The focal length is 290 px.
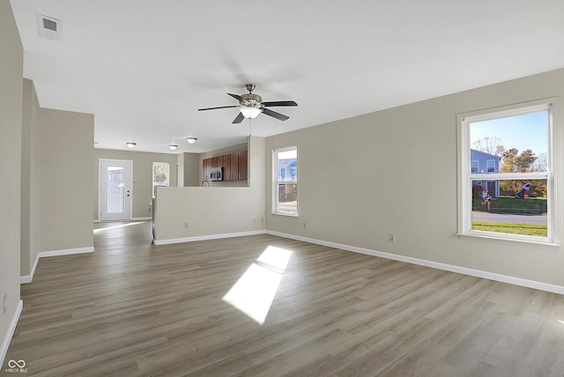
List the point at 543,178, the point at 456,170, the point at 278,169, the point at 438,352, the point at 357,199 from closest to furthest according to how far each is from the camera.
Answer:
1. the point at 438,352
2. the point at 543,178
3. the point at 456,170
4. the point at 357,199
5. the point at 278,169

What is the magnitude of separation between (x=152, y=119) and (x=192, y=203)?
197 centimetres

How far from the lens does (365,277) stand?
12.4 ft

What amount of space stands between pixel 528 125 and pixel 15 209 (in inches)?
212

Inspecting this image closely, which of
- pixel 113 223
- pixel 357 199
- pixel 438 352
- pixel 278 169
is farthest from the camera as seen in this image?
pixel 113 223

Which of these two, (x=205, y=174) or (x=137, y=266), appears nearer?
(x=137, y=266)

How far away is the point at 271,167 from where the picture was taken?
7.38 m

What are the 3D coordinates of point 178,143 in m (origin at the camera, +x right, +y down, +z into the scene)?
(-3.05, -1.34, 8.59)

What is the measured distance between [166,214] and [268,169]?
2.70 meters

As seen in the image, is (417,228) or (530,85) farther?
(417,228)

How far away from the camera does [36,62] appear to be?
3.11m

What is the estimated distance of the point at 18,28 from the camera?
8.04 ft

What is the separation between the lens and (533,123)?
348cm

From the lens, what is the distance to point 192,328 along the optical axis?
2412mm

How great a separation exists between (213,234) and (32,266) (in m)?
3.41

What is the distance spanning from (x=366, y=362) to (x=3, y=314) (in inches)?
100

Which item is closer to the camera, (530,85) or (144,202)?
(530,85)

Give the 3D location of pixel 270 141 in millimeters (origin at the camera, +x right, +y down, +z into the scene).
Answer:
(-280, -1199, 7406)

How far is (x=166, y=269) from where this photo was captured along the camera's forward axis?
4219 mm

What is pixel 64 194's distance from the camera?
4.91 meters

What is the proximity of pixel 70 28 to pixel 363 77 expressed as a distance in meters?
2.98

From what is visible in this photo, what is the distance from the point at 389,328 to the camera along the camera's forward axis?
2.43 m

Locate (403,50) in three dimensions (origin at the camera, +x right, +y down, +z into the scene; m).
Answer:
(1.19, -1.35, 2.85)
